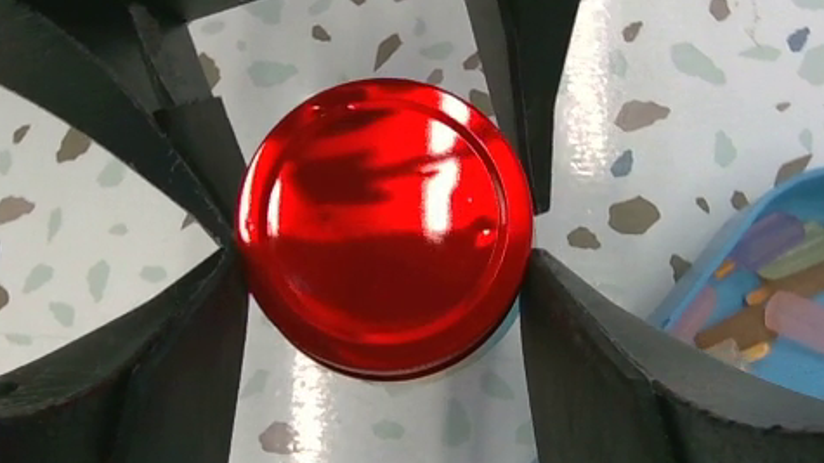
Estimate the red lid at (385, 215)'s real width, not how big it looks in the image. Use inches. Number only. 2.4
